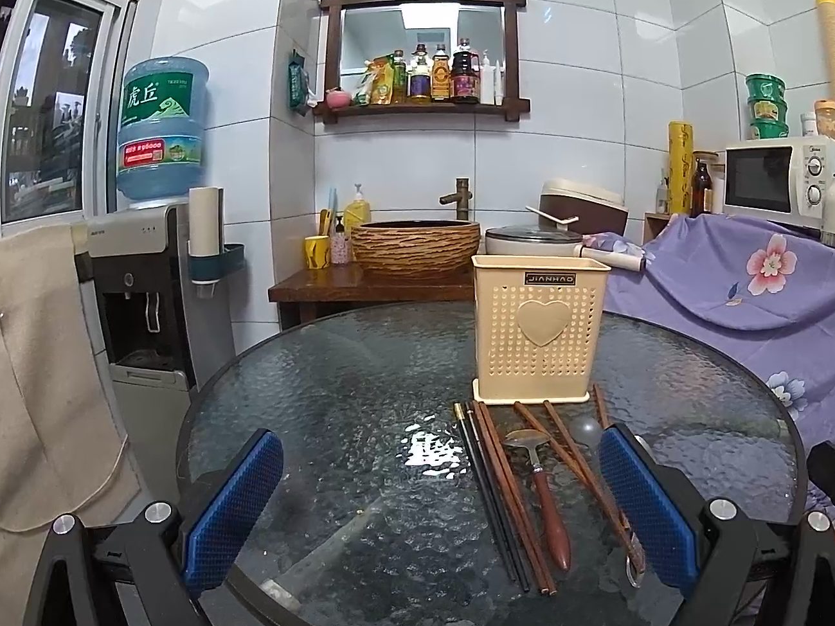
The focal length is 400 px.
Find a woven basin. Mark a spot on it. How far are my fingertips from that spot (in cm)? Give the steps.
Where the fingertips would meet: at (441, 417), depth ≈ 13.1 cm
Woven basin: at (405, 247), depth ≈ 101.6 cm
Ahead = object depth - fingertip depth = 101.6 - 13.1 = 88.5 cm
Right of the fingertips ≈ -9.6 cm
Down from the fingertips ≈ -21.1 cm
Distance = sqrt(ahead^2 + right^2 + down^2) = sqrt(88.5^2 + (-9.6)^2 + (-21.1)^2) = 91.5 cm
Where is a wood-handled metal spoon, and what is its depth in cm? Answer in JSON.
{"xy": [526, 438], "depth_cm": 34.1}
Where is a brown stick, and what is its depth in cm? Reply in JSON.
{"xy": [512, 493], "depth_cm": 28.5}
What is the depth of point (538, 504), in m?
0.278
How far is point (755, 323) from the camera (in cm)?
68.2
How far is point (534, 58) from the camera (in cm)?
124.0
